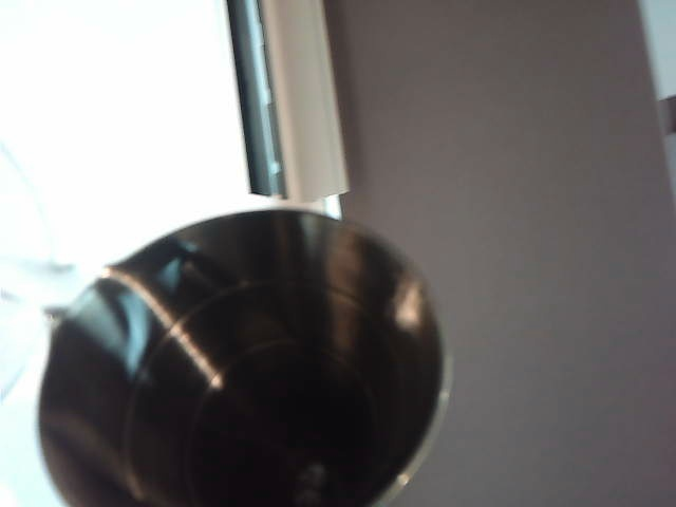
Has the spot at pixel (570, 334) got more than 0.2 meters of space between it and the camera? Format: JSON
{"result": true}

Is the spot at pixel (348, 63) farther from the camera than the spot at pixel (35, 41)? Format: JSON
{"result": true}

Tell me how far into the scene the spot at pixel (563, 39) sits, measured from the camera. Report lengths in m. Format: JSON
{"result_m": 0.427}

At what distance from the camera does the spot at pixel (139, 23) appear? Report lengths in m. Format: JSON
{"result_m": 0.372}

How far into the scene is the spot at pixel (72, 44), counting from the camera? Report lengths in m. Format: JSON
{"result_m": 0.319}

